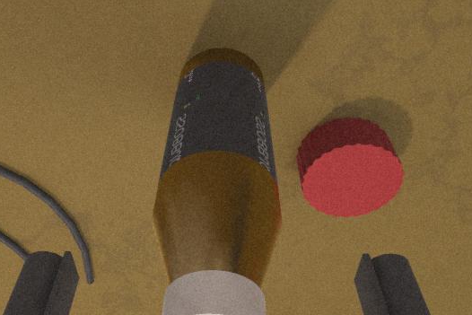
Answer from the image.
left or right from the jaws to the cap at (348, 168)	Right
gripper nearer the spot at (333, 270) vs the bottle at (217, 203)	The bottle at (217, 203)
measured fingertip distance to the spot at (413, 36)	15.4 centimeters
